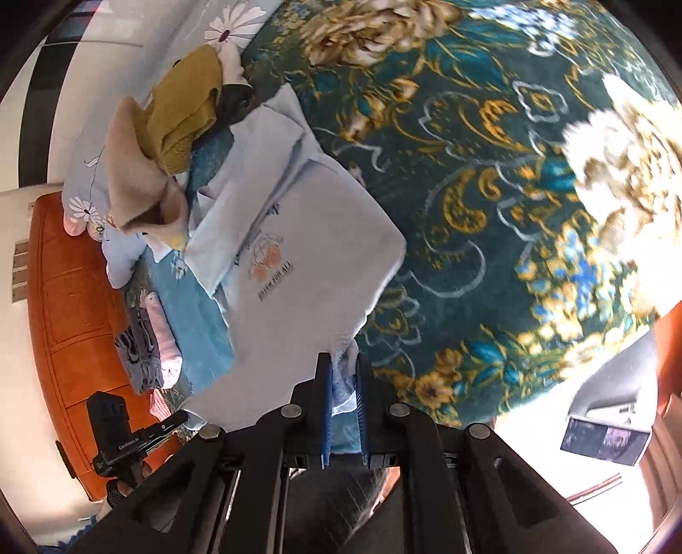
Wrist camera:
The spot at pixel 297,94 lies at roughly 11.4 inches from the camera.
Comparing how far the spot at pixel 318,226 and the spot at pixel 156,212 are from the camera, the nearer is the spot at pixel 318,226.
The estimated depth of the spot at pixel 525,403 from the camera is 8.0 inches.
The direct distance between the spot at pixel 305,229 and the spot at pixel 318,226 works out to 0.7 inches.
The scene depth at the spot at pixel 427,304 is 9.8 inches.
Looking through the camera, the spot at pixel 305,229 is about 10.4 inches away.
